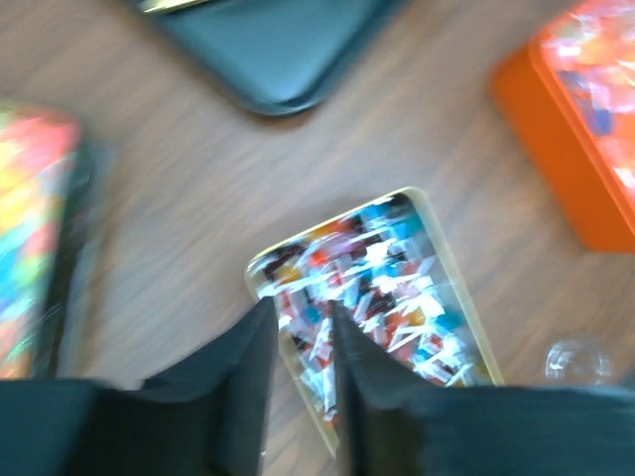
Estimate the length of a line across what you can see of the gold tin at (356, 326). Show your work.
Actual span: about 15.0 cm
Opposite edges: (283, 359), (464, 280)
Span in pixels = sqrt((464 - 283)^2 + (359 - 280)^2) = 197 px
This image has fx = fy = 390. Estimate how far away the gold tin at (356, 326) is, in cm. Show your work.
Depth = focal length * actual span / span in pixels = 390 * 15.0 / 197 = 29.7 cm
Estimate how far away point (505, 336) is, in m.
0.309
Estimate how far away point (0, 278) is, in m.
0.234
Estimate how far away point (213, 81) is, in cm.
26.7
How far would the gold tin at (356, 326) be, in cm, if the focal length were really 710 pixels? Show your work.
Depth = focal length * actual span / span in pixels = 710 * 15.0 / 197 = 54.1 cm
